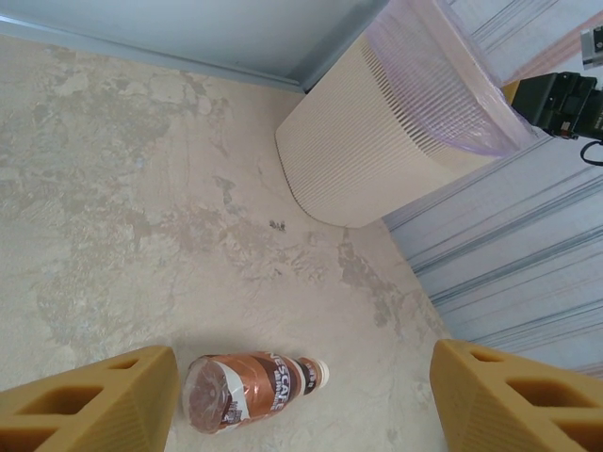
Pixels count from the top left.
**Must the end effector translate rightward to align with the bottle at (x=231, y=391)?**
Nope

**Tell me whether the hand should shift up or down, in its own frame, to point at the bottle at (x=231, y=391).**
Down

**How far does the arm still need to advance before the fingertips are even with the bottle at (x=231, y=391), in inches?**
Around 4.8 inches

